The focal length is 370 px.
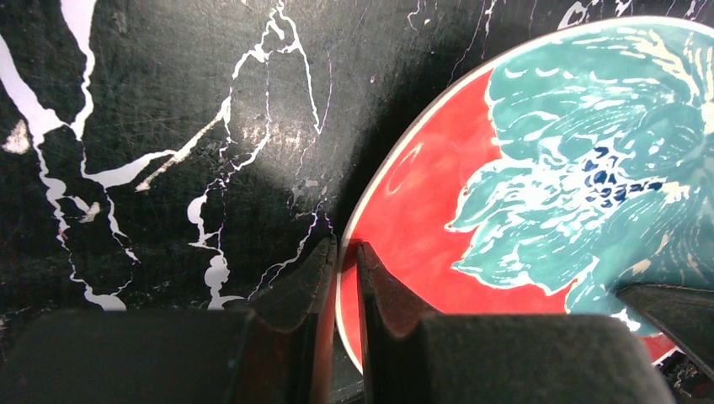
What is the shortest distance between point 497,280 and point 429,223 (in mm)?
59

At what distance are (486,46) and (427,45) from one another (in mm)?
33

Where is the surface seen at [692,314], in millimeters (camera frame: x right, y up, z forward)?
(174, -56, 183)

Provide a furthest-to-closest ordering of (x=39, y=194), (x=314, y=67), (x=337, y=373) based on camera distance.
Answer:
(x=337, y=373)
(x=314, y=67)
(x=39, y=194)

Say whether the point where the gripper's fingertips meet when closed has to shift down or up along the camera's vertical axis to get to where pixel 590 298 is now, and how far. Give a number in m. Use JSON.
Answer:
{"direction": "down", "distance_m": 0.035}

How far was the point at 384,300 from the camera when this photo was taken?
0.278ft

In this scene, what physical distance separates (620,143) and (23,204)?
213 mm

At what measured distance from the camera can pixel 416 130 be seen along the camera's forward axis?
0.434 ft

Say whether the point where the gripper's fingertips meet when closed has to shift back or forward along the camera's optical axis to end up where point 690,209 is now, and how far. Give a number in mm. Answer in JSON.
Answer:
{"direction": "forward", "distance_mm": 29}

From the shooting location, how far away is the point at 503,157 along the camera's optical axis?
15.4cm

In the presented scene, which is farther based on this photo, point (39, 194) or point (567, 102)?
point (567, 102)

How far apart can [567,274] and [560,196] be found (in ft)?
0.17

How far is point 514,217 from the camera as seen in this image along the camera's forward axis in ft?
0.56

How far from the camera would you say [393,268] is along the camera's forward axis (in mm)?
160

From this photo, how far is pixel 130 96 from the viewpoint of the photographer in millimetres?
92

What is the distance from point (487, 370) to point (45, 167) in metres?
0.11

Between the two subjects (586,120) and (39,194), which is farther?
(586,120)

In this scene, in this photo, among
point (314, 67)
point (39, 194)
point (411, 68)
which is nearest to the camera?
point (39, 194)

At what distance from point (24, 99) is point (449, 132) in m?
0.12

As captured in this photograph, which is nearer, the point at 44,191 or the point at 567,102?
the point at 44,191

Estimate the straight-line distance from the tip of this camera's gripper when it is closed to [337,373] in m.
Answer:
0.09

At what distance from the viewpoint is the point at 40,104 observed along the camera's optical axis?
0.273 ft

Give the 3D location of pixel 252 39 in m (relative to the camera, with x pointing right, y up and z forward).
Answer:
(-0.028, 0.046, 0.102)

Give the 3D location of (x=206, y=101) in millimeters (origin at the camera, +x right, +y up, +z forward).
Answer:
(-41, 29, 102)

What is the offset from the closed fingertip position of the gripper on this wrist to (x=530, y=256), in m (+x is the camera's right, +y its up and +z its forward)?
(0.094, -0.008, 0.035)

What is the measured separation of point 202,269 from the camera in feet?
0.41

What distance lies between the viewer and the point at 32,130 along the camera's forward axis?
84 millimetres
